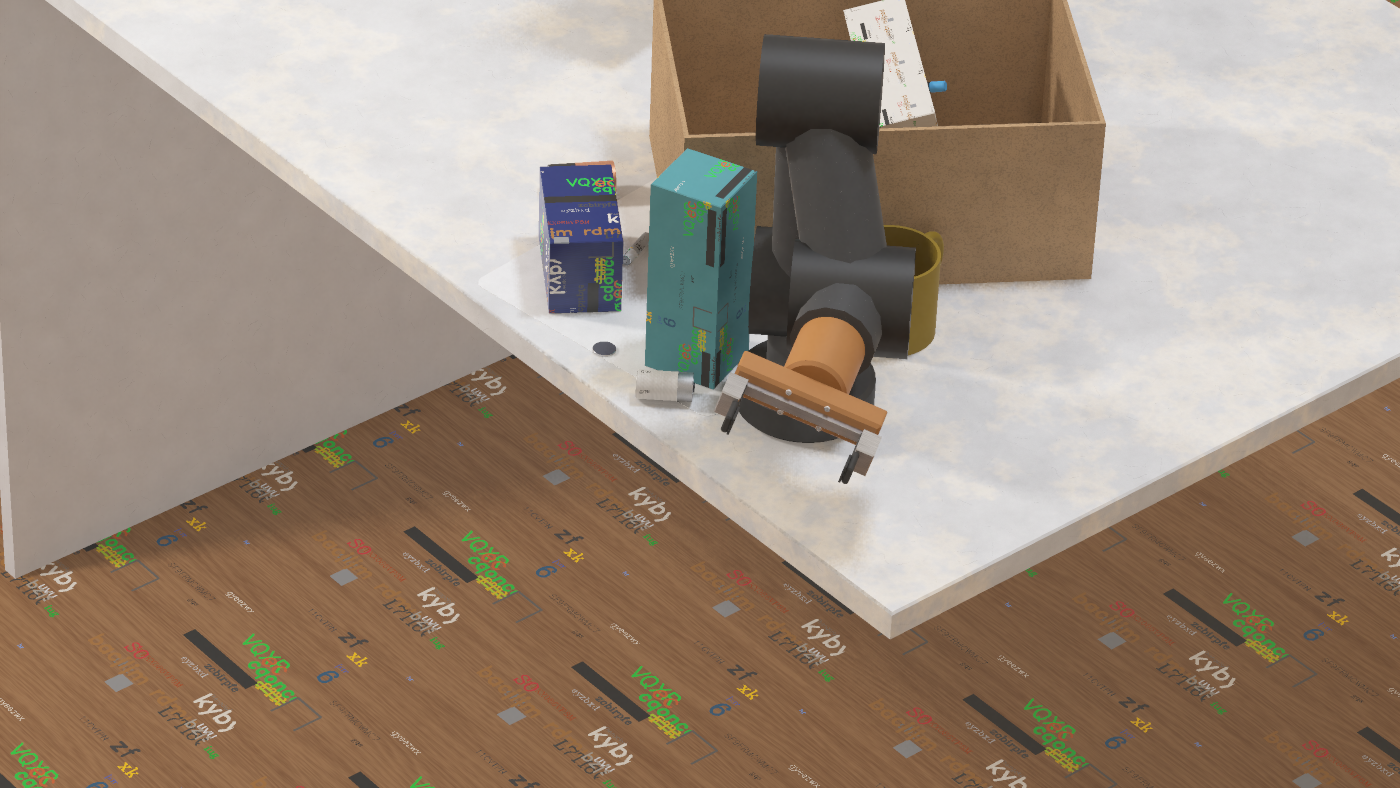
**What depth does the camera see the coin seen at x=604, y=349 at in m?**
Approximately 4.60 m.

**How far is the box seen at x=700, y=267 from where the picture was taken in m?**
Approximately 4.49 m.

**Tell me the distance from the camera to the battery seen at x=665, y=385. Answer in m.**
Around 4.53 m.

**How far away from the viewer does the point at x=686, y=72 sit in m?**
Roughly 4.84 m from the viewpoint.

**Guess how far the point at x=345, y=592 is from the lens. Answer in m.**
Its depth is about 5.62 m.

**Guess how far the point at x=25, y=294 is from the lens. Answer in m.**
Approximately 5.42 m.

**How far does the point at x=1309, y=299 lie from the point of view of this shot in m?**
It's about 4.70 m away.

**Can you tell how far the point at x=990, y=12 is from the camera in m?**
It's 4.84 m away.

